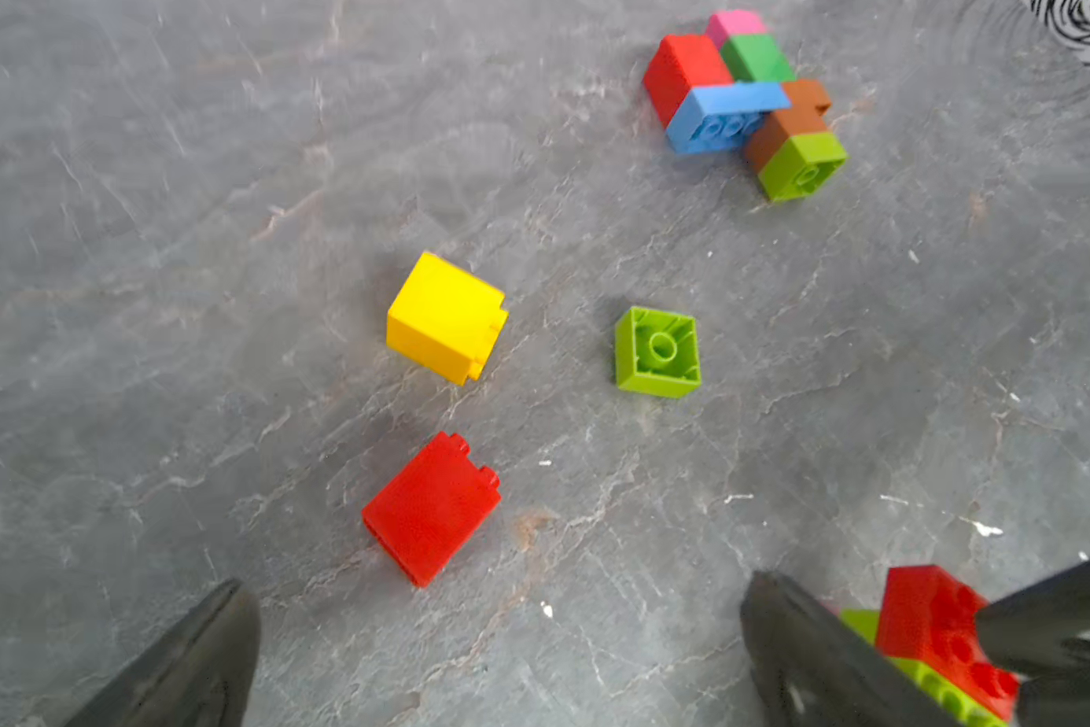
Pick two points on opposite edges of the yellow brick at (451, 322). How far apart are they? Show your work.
Physical size ≈ 4.3 cm
Edge pixels: (399, 293), (494, 346)
Size in the image = sqrt((494 - 399)^2 + (346 - 293)^2) = 109 px
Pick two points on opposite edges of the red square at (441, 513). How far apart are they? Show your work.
Physical size ≈ 3.1 cm
Edge pixels: (400, 473), (467, 539)
Size in the image = sqrt((467 - 400)^2 + (539 - 473)^2) = 94 px
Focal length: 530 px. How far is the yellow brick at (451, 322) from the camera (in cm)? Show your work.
Distance from the camera = focal length * physical size / size in the image = 530 * 4.3 / 109 = 20.9 cm
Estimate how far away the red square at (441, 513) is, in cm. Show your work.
Distance from the camera = focal length * physical size / size in the image = 530 * 3.1 / 94 = 17.5 cm
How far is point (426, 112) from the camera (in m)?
0.297
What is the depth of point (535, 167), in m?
0.297
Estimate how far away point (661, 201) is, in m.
0.306
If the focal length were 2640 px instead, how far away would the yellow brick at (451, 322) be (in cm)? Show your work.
Distance from the camera = focal length * physical size / size in the image = 2640 * 4.3 / 109 = 104.1 cm
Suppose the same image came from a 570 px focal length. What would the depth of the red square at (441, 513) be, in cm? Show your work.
Distance from the camera = focal length * physical size / size in the image = 570 * 3.1 / 94 = 18.8 cm
